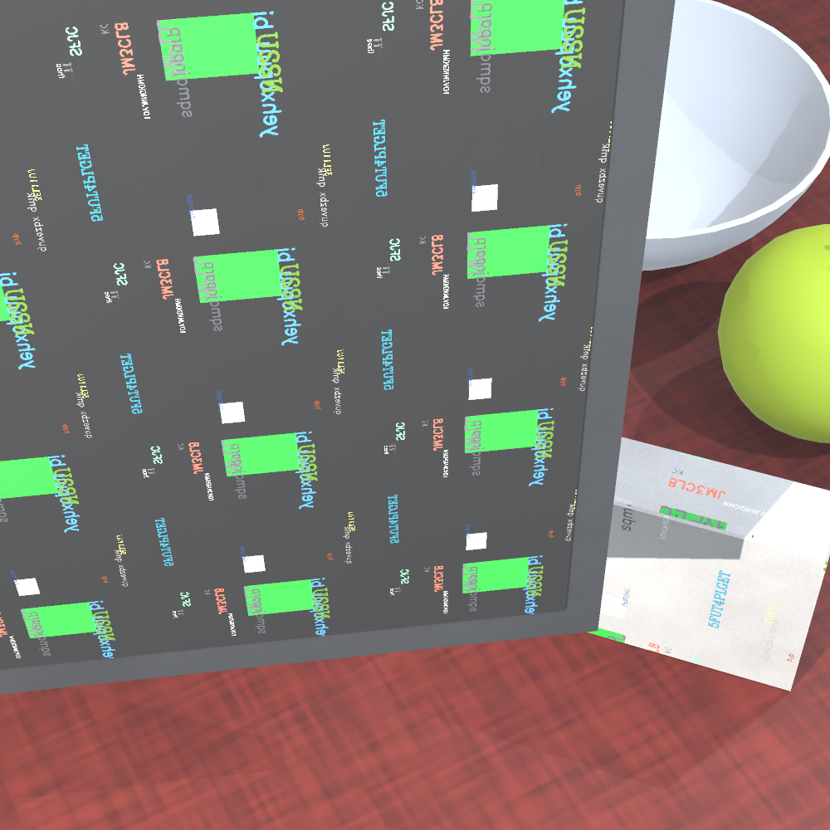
Estimate the distance that separates the box at (x=713, y=563) and pixel (x=658, y=466). (Unit: centimetres) ~3.3 centimetres.
How far away from the viewer does the box at (x=713, y=563) sit? (Unit: centimetres) ~48.7 centimetres.
Give the depth of pixel (x=658, y=466) relative to the camera. (Unit: centimetres) ~49.2 centimetres.
Let me know how far beyond pixel (x=354, y=148) pixel (x=144, y=817) sits along the viewing direction. (Unit: centimetres) ~20.8 centimetres.
Is pixel (x=193, y=7) at less than 10 centimetres from the camera? Reply YES or NO. NO.
What's the z-distance of pixel (x=178, y=673) from the camera? (Unit: centimetres) ~39.7 centimetres.
